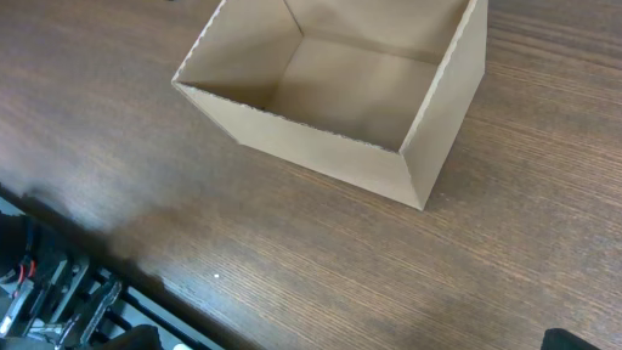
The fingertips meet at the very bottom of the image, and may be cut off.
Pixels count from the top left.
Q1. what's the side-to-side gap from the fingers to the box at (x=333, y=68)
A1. left 2.1 cm

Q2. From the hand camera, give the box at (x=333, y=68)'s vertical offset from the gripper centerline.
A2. up 2.9 cm

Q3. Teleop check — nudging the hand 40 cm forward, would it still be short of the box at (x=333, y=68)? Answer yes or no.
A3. no

